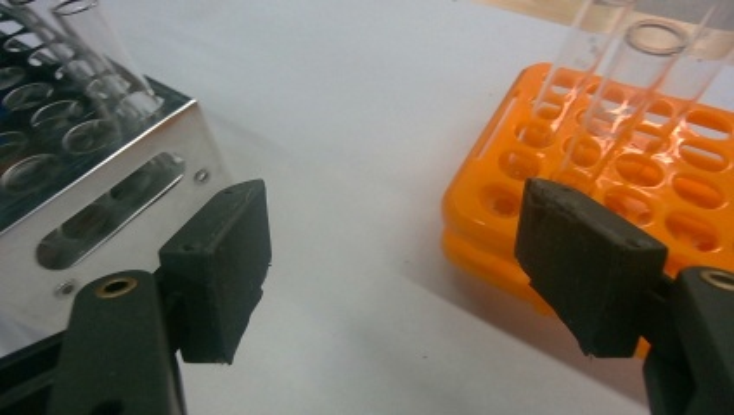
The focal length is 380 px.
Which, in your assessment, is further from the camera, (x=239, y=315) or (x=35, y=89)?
(x=35, y=89)

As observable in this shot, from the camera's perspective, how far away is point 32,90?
0.537ft

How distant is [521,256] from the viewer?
101mm

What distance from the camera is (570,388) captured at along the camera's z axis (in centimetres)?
15.3

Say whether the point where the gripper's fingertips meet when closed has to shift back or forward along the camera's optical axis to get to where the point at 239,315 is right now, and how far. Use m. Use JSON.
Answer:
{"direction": "back", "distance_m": 0.031}

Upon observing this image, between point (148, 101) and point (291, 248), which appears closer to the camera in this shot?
point (148, 101)

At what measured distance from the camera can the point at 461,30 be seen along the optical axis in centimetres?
31.7

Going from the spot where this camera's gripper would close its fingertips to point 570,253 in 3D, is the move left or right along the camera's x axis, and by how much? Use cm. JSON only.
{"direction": "right", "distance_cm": 3.7}

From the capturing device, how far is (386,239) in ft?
0.652

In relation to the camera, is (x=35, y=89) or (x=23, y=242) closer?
(x=23, y=242)

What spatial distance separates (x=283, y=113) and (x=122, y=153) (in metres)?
0.133

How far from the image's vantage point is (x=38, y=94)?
6.38 inches

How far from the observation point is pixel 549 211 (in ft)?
0.295

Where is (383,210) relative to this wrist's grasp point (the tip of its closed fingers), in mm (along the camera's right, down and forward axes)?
(1, -7, 97)

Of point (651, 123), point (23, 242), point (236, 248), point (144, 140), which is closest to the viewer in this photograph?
point (236, 248)

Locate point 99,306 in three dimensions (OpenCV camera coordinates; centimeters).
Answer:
(-4.5, 1.7, 6.3)

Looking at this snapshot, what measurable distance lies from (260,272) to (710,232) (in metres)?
0.163

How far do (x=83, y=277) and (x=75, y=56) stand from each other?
110mm

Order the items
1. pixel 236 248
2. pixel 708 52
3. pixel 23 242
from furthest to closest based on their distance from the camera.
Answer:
pixel 708 52, pixel 23 242, pixel 236 248

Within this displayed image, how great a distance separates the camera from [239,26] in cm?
33.2

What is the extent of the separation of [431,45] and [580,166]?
188 millimetres

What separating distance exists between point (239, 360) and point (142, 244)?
6.8 centimetres

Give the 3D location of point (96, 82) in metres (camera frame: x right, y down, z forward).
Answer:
(-0.120, -0.056, 0.166)

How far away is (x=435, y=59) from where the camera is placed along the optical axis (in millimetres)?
294

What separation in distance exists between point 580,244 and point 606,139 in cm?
11.3

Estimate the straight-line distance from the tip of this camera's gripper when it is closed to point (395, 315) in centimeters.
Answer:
7.5

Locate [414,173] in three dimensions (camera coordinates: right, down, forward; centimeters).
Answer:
(2.9, -2.1, 22.5)
